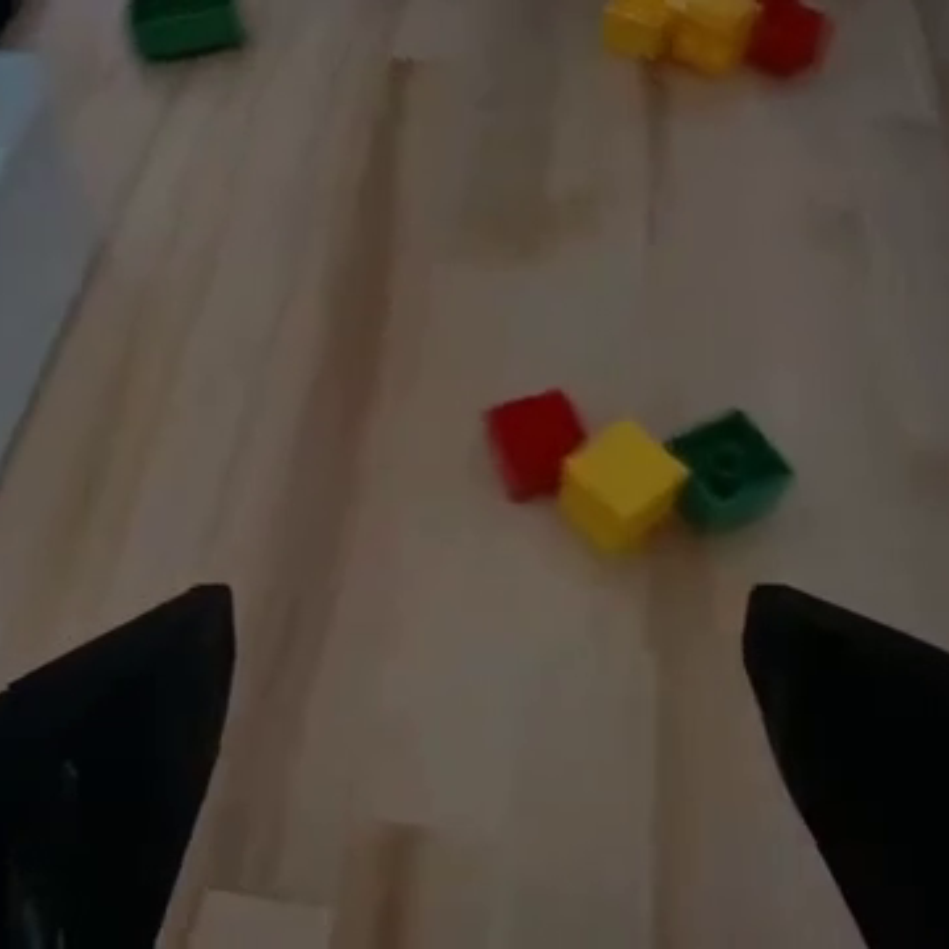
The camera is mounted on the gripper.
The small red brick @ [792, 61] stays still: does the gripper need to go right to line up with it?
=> Yes
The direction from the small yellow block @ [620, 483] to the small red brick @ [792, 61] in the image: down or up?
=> Up
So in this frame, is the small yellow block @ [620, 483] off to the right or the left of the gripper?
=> Right
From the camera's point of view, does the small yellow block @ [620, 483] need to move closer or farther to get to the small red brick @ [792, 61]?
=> Farther
